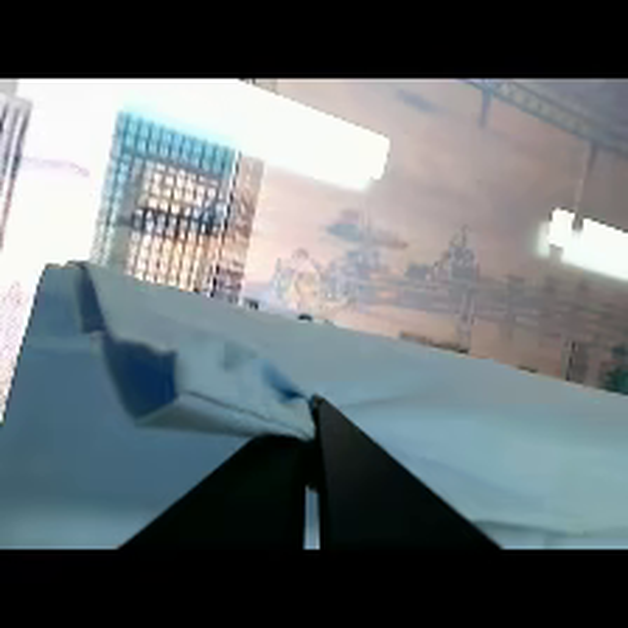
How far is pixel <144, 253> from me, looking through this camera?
317 millimeters

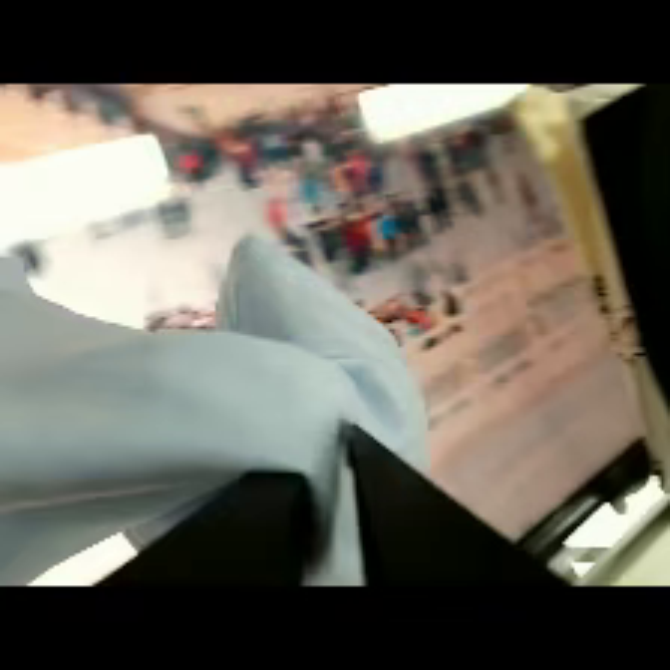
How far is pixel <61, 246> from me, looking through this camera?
405 millimeters

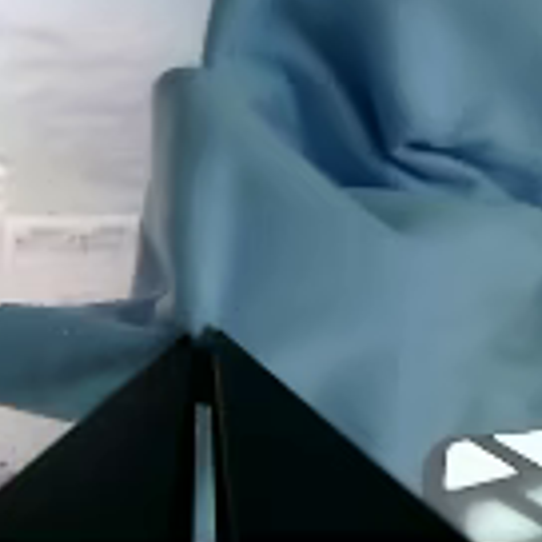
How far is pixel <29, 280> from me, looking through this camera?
282 millimeters

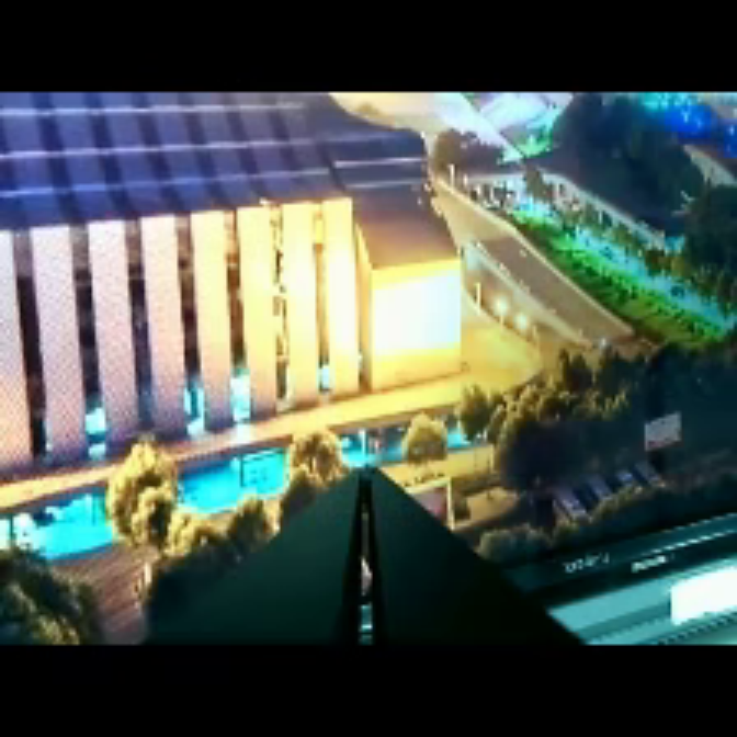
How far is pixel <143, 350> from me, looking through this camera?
310 millimeters

